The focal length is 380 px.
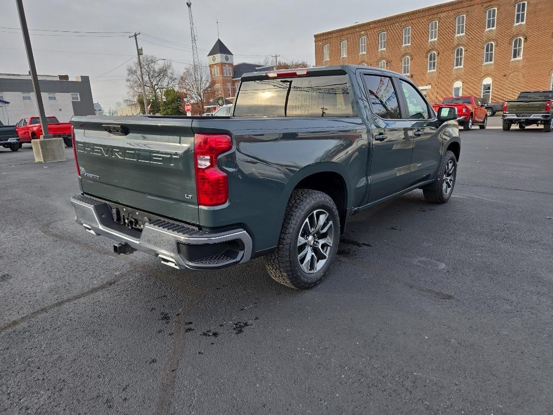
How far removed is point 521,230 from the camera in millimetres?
4711

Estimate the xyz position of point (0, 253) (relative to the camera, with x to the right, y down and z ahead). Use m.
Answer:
(-3.18, 0.53, 4.35)

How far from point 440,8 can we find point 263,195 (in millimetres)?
50149

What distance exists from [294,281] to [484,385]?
1.49 metres

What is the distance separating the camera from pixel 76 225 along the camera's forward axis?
17.7ft

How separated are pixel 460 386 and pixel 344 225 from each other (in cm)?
193

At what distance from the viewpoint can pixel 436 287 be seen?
3.31 meters

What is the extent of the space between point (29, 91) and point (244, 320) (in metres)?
56.8

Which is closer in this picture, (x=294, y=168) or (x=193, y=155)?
(x=193, y=155)

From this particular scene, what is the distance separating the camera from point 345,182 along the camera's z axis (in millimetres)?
3553

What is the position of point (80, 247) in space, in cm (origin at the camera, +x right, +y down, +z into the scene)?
(-232, 48, 446)

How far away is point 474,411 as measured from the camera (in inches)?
78.0

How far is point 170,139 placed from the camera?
252cm

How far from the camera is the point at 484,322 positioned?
2.76m

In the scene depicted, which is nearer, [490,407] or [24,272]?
[490,407]

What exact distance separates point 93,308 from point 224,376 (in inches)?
56.7

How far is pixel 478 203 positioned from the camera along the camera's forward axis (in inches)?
239

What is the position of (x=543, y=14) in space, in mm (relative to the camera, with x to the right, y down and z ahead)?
(26691, -19296, 37688)

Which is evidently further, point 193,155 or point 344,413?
point 193,155

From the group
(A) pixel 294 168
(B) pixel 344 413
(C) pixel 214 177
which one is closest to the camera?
(B) pixel 344 413

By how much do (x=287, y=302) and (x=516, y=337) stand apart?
1646 millimetres

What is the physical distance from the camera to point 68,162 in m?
12.7

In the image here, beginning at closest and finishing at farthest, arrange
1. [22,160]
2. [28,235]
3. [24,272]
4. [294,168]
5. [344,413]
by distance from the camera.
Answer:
[344,413] → [294,168] → [24,272] → [28,235] → [22,160]
